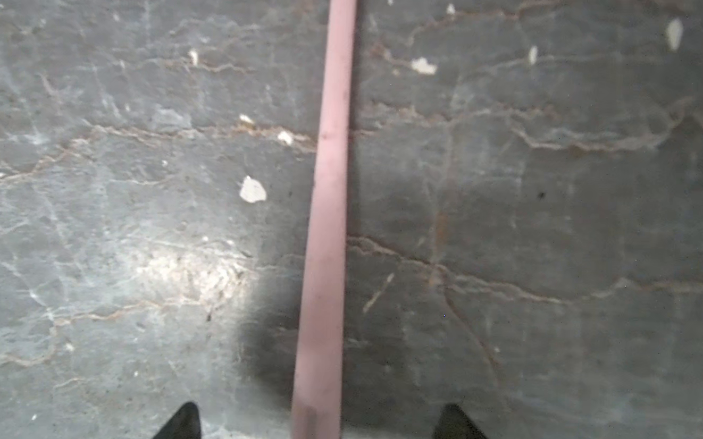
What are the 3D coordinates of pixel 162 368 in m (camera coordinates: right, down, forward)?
(-0.062, 0.045, 0.112)

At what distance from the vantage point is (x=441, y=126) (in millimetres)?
97

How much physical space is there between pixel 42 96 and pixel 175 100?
1.57 inches

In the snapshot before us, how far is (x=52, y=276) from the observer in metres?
0.107

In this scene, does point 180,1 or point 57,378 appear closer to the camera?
point 180,1

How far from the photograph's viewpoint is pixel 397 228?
102mm

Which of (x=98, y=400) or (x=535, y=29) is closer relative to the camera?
(x=535, y=29)

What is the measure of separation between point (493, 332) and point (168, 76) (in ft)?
0.376

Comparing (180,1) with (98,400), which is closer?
(180,1)

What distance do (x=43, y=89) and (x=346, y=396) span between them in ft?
0.406

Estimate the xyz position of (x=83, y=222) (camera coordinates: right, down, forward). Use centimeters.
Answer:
(-8.2, 0.1, 10.3)

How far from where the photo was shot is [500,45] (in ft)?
0.304

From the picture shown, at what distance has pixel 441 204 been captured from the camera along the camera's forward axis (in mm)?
101

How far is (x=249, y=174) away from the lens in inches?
3.93

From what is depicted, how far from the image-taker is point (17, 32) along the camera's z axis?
9.3cm

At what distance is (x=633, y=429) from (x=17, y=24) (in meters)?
0.208

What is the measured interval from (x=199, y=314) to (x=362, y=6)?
9.5 centimetres

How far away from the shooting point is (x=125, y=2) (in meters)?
0.091

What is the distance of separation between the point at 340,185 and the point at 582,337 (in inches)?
3.16

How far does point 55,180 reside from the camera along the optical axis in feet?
0.331

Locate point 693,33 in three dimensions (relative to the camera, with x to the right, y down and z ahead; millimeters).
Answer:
(82, -42, 92)
